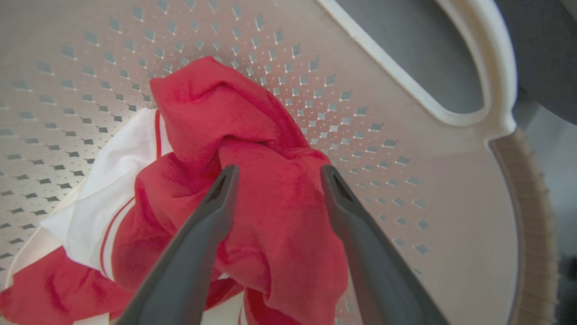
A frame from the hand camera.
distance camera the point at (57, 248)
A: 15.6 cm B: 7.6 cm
A

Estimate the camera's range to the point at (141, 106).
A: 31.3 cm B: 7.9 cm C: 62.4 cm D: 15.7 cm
D

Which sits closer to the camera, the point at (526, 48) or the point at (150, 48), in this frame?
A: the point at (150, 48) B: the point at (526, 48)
A

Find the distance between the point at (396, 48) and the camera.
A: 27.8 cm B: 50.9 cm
A

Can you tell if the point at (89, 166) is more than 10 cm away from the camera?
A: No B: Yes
B

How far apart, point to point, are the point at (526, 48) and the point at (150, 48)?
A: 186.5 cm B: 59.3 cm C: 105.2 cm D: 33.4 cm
D

